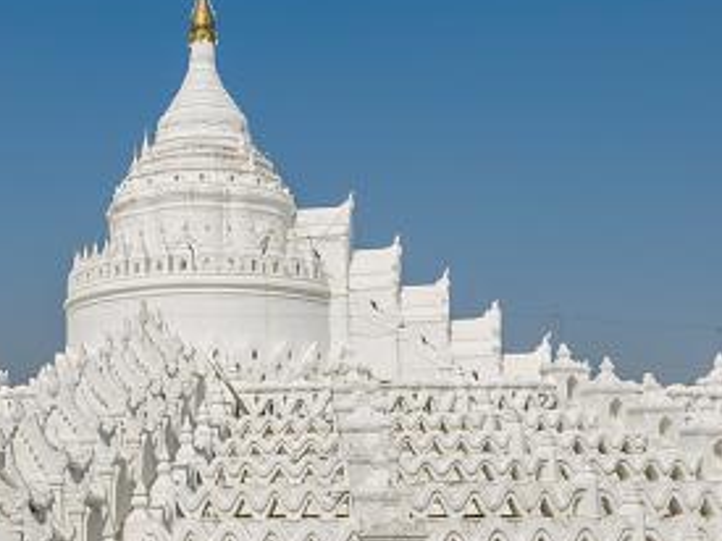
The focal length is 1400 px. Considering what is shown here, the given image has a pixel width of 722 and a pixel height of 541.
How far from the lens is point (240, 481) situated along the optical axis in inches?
1242

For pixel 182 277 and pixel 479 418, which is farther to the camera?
pixel 182 277

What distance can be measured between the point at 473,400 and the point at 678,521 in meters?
13.2

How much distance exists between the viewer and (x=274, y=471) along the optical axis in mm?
31878

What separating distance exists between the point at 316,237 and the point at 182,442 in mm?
24147

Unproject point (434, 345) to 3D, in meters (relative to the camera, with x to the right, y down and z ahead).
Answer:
(2.87, 2.98, 56.45)

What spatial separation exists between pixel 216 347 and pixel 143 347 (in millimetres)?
6530

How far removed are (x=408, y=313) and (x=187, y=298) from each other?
11368 mm

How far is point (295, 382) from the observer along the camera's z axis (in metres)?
43.3

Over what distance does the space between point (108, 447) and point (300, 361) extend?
18.0 meters

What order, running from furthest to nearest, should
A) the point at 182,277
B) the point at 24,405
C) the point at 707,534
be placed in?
1. the point at 182,277
2. the point at 24,405
3. the point at 707,534

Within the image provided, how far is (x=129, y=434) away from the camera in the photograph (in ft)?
105

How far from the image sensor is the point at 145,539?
2644 centimetres

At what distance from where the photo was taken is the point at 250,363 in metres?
46.6

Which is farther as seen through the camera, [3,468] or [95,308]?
[95,308]

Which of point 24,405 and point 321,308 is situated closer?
point 24,405

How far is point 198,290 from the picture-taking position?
49.2m

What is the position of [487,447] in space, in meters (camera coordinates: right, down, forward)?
(3.00, 4.29, 34.60)

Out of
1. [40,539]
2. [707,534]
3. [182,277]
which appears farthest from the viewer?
[182,277]

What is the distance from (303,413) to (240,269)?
10756 millimetres

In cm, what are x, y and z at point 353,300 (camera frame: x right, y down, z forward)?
(-33, 120, 5562)

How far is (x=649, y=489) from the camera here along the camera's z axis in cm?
3156

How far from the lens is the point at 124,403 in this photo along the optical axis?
118ft
